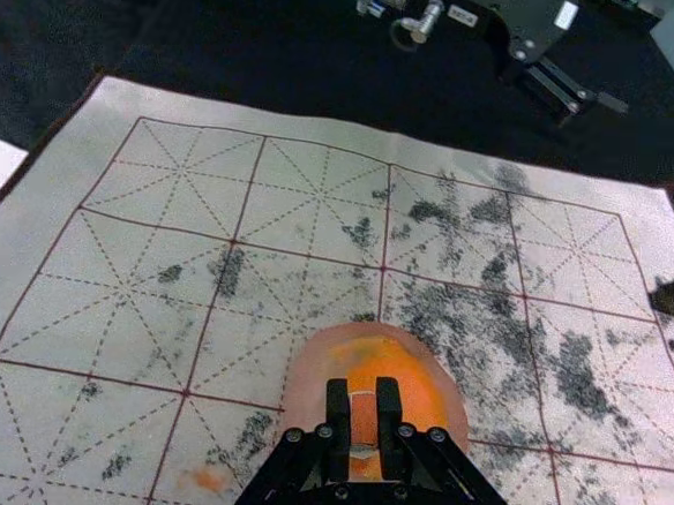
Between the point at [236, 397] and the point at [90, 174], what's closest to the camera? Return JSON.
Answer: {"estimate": "point at [236, 397]"}
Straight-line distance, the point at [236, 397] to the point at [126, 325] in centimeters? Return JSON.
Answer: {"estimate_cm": 7.3}
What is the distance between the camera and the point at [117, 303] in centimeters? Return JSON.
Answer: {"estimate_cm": 25.6}
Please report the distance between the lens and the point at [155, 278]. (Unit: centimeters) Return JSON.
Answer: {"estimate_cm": 26.9}
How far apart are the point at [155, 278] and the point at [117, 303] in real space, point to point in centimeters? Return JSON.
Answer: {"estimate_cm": 2.5}
